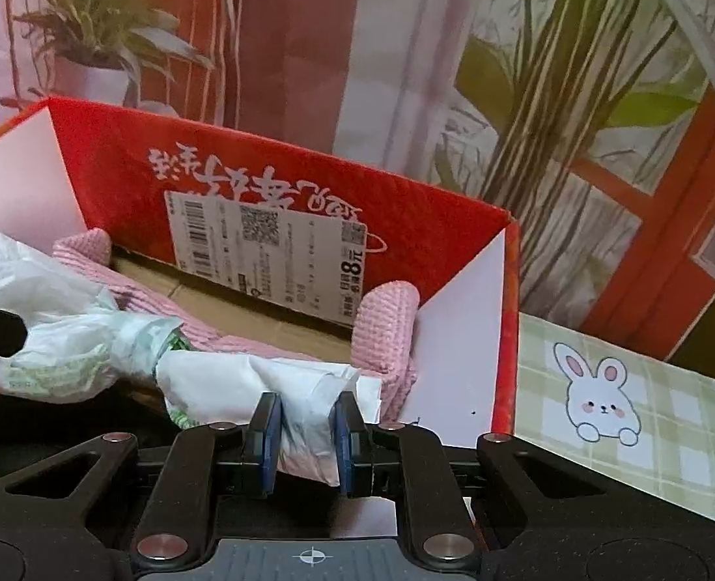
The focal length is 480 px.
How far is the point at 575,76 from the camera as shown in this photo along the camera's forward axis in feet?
1.024

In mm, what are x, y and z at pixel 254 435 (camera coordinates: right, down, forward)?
(-22, 31, 99)

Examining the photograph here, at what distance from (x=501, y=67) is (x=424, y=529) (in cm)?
35.6

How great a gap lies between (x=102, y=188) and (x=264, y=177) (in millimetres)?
128

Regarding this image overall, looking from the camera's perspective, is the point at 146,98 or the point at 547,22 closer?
the point at 547,22

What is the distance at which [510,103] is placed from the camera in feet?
1.152

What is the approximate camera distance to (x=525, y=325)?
384mm

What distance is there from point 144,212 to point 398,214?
168 millimetres

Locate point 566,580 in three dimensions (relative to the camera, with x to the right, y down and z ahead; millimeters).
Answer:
(27, 35, 48)

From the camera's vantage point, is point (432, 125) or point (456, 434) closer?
point (456, 434)

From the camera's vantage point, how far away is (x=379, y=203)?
25.2 cm

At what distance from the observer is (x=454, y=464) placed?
0.088 meters

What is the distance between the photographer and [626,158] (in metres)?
0.332

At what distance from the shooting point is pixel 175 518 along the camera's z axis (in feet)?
0.198

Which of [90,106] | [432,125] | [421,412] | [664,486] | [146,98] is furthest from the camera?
[146,98]

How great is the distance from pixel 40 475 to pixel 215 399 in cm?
9.5

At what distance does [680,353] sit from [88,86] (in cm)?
73.0

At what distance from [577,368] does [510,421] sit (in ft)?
0.763

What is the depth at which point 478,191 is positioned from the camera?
0.411 meters

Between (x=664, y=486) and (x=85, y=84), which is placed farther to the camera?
(x=85, y=84)

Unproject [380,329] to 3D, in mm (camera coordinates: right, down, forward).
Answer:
(11, 18, 225)

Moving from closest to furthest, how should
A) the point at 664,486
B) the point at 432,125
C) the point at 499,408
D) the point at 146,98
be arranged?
the point at 499,408, the point at 664,486, the point at 432,125, the point at 146,98

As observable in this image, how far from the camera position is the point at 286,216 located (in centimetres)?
27.1
